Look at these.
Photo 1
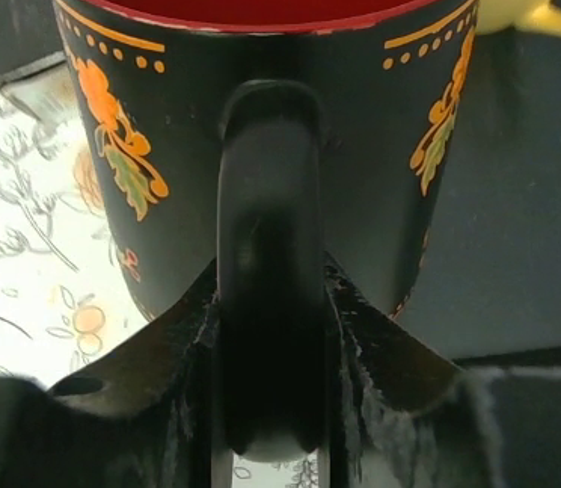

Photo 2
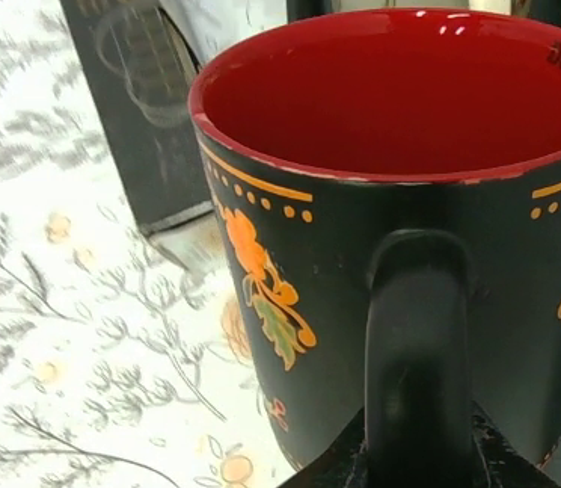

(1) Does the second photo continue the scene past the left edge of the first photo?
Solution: yes
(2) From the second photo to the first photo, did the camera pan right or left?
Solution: right
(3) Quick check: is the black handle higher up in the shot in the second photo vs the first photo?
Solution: no
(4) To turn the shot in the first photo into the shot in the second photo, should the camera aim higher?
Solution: yes
